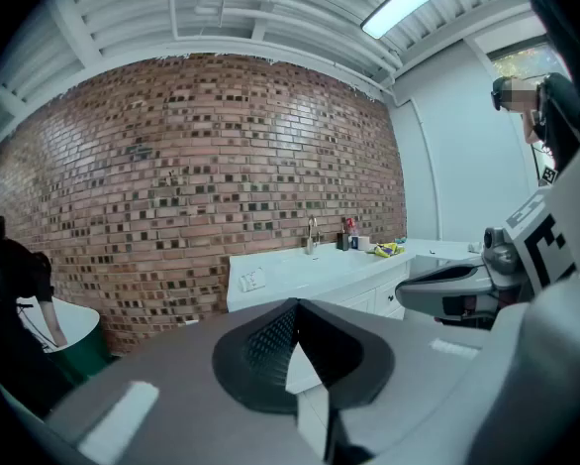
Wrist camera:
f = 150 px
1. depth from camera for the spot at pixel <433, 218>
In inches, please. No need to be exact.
49
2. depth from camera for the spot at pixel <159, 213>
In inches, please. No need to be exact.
28
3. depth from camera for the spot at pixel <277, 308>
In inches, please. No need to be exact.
3
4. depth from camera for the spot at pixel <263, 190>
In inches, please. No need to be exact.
36
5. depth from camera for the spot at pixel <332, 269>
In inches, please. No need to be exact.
28
